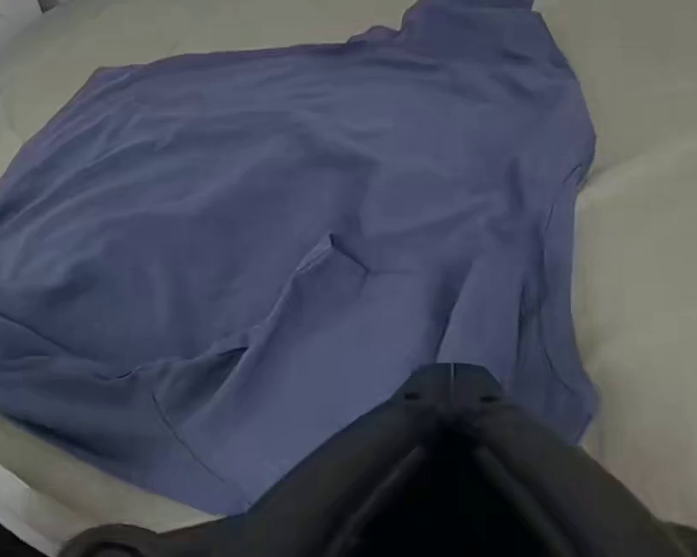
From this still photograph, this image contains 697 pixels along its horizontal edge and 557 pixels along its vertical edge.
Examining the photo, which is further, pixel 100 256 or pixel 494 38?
pixel 494 38

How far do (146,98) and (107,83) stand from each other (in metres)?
0.126

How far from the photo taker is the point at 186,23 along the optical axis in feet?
2.386

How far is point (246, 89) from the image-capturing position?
18.79 inches

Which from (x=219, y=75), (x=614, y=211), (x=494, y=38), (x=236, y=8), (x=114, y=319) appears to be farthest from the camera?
(x=236, y=8)

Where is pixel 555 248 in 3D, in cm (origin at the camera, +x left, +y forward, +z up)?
(-12.6, 28.0, 1.6)

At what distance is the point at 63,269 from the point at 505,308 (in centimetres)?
32.3

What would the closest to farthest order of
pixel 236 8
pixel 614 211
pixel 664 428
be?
1. pixel 664 428
2. pixel 614 211
3. pixel 236 8

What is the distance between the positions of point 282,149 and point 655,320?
30.4cm

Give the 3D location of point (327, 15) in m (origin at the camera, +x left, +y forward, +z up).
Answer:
(0.040, 0.598, 0.350)

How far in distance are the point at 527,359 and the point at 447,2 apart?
0.383 m

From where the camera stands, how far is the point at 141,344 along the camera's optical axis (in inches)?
12.20

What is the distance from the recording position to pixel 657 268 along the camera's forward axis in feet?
0.833

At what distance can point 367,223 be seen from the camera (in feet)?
1.078

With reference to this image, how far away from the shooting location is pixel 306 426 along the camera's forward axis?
23.9 centimetres

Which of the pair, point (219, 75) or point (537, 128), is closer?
point (537, 128)

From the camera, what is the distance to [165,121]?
1.539ft

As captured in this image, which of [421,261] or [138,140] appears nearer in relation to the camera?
[421,261]

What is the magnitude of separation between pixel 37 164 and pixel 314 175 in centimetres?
36.2

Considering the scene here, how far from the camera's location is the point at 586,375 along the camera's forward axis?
0.231 meters

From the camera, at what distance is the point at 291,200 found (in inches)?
14.09

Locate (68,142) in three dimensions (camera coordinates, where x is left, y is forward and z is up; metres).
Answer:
(0.333, 0.504, 0.134)

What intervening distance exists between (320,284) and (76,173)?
1.079 ft
